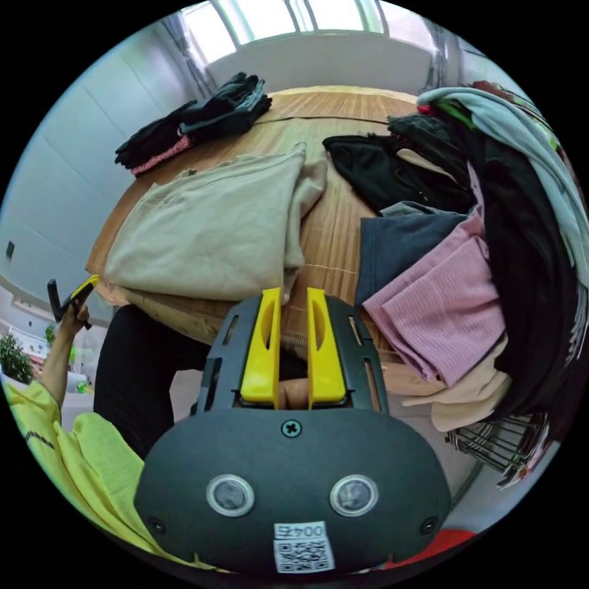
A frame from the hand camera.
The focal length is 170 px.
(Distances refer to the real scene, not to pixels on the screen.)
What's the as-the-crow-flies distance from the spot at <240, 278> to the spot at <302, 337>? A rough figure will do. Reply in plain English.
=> Best guess: 10 cm.
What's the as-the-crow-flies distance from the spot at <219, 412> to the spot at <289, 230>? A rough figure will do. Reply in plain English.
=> Best guess: 19 cm.
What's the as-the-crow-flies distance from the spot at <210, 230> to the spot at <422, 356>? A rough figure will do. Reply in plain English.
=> Best guess: 30 cm.
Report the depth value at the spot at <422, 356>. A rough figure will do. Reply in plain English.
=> The camera is 13 cm from the spot at <422, 356>.
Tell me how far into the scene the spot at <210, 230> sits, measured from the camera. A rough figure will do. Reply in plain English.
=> The spot at <210, 230> sits about 22 cm away.
